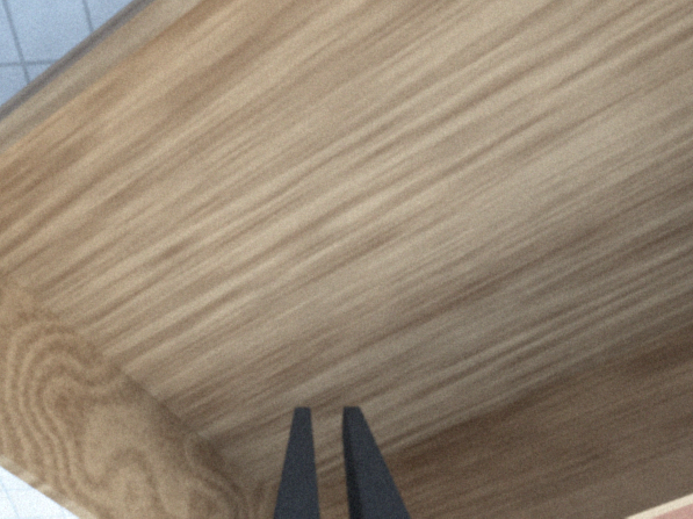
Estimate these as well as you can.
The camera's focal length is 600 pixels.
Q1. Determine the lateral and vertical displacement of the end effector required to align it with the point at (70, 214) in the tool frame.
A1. Left by 71 mm, up by 1 mm

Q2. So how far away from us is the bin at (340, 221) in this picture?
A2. 182 mm

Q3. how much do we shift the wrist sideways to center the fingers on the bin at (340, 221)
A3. Right by 10 mm

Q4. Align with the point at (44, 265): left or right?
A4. Left

